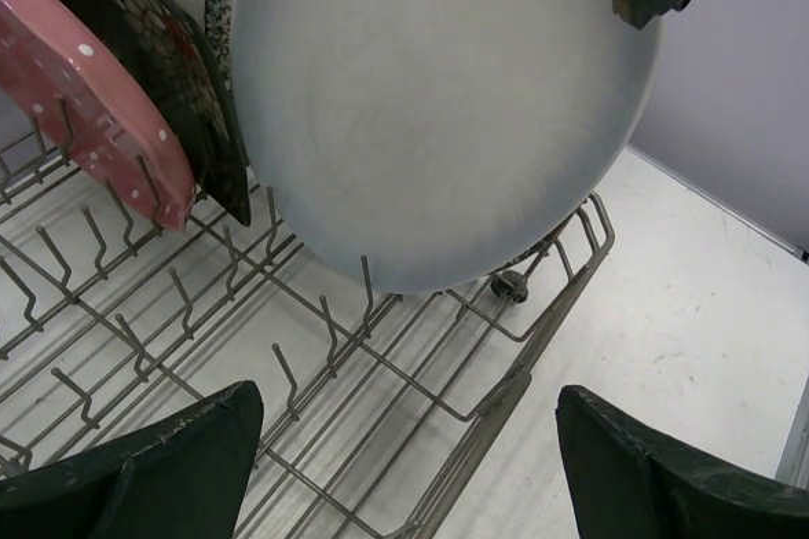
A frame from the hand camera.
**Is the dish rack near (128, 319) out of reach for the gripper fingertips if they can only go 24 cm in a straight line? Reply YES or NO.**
YES

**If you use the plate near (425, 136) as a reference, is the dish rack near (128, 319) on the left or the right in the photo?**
Left

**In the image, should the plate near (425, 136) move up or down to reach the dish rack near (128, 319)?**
Down

